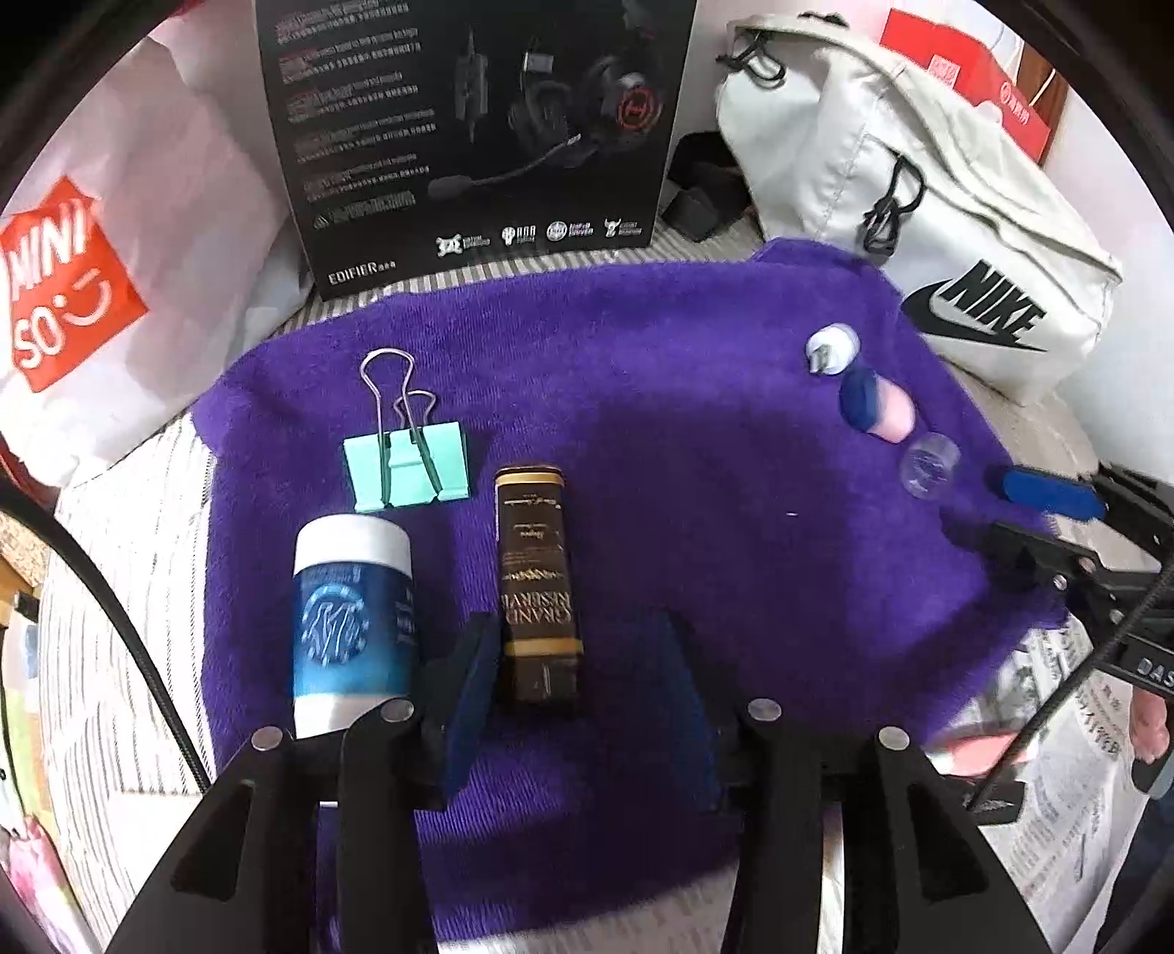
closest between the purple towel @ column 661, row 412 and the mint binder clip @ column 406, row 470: the mint binder clip
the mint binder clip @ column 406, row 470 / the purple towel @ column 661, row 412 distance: 10 cm
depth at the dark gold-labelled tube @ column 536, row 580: 13 cm
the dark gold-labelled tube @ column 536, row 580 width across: 2 cm
